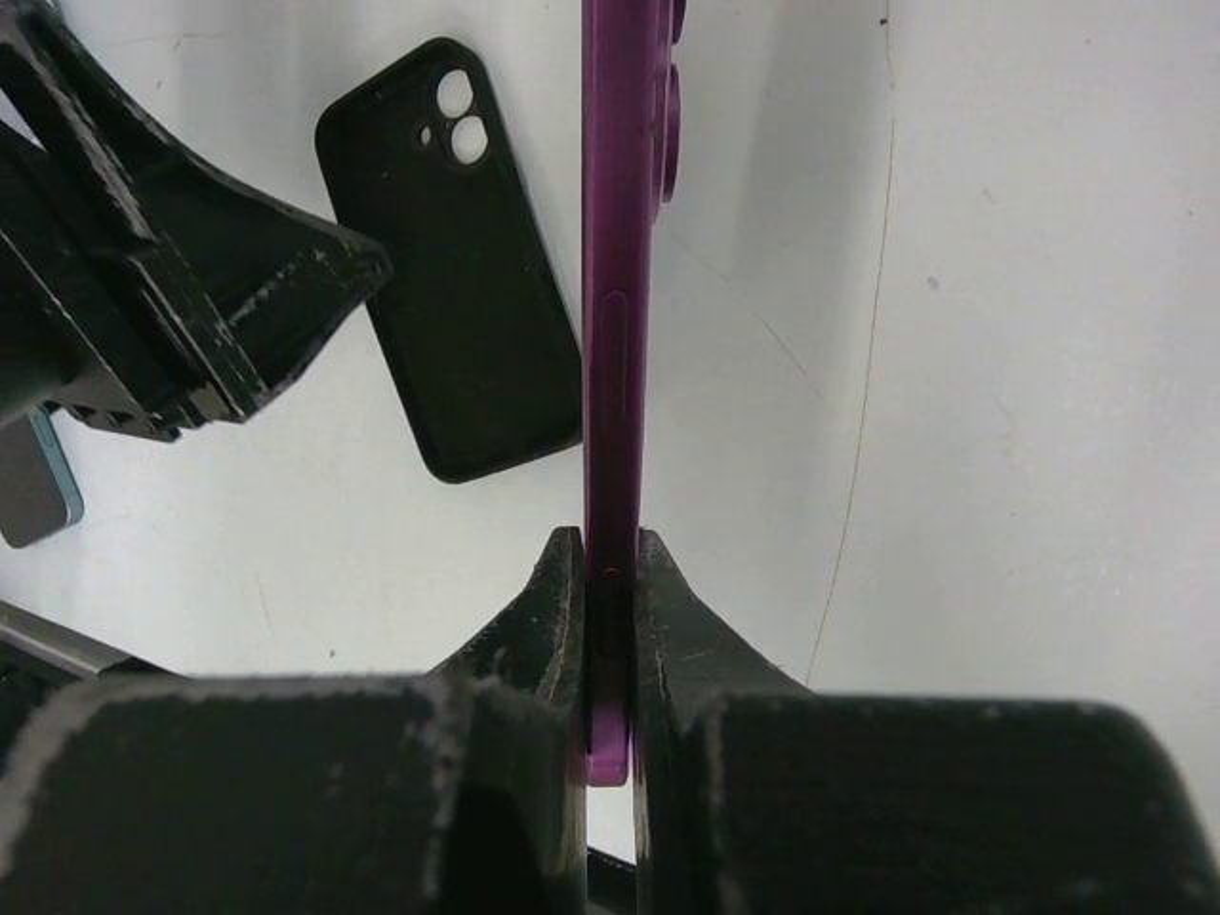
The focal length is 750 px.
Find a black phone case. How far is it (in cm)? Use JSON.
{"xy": [471, 325], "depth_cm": 28.4}
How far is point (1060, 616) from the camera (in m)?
0.221
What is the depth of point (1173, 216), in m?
0.195
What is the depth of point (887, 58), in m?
0.216
